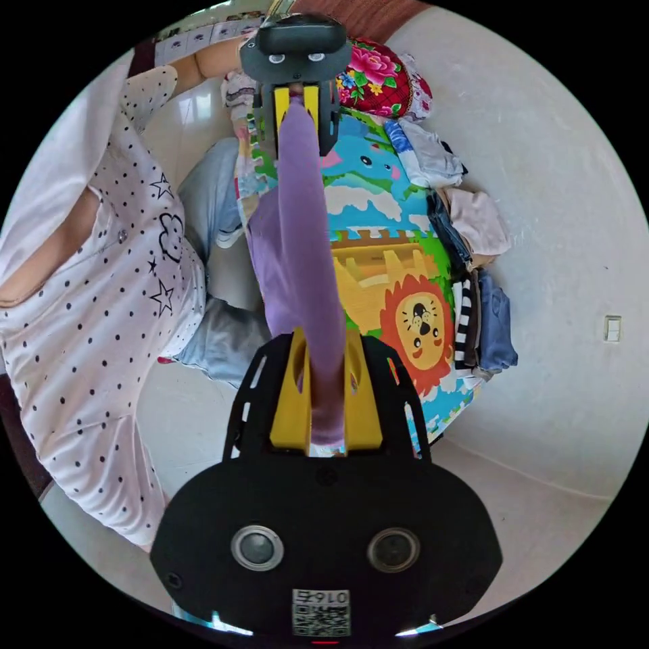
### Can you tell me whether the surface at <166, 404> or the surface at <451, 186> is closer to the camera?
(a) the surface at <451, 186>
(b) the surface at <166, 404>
(a)

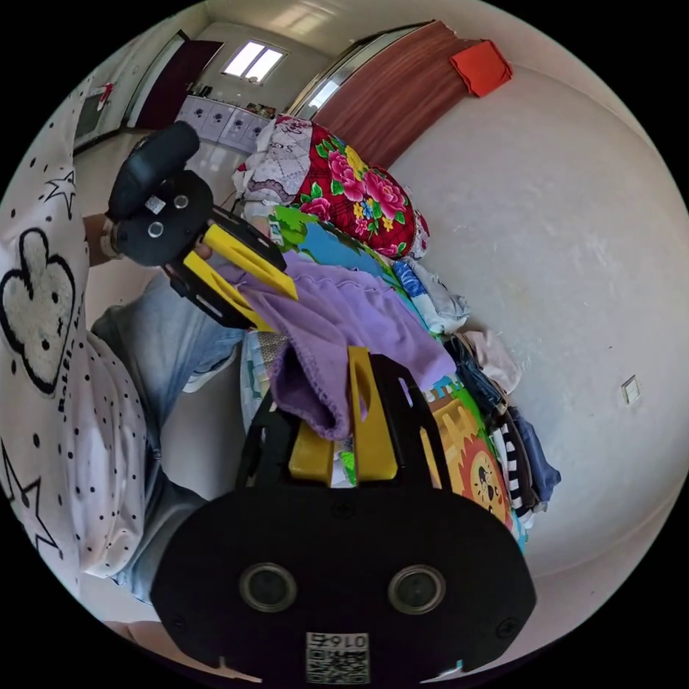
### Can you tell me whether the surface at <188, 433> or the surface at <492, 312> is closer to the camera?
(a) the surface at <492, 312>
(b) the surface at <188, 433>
(b)

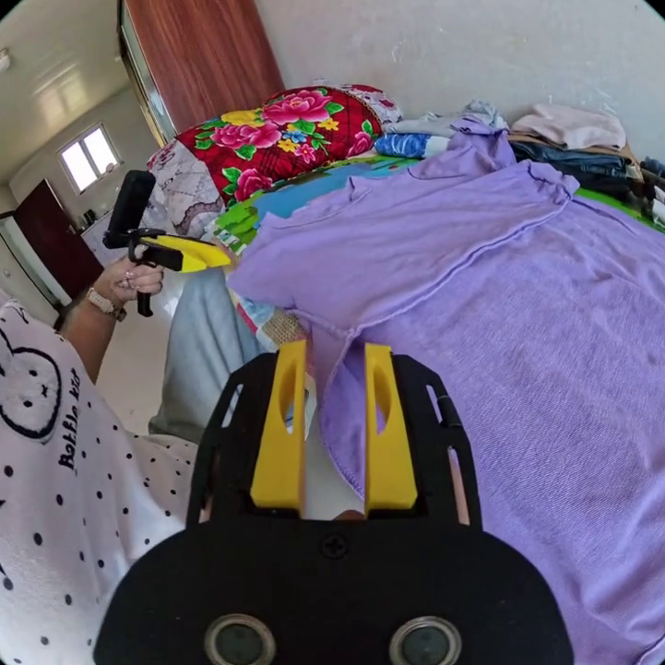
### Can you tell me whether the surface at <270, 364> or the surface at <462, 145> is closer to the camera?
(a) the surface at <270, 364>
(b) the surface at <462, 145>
(a)

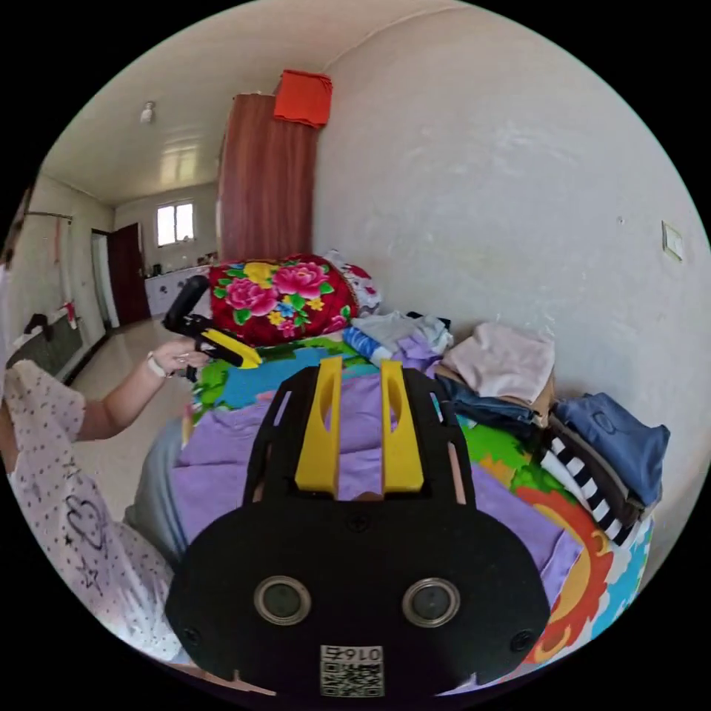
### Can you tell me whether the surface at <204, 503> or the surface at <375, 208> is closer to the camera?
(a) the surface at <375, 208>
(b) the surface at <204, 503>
(b)

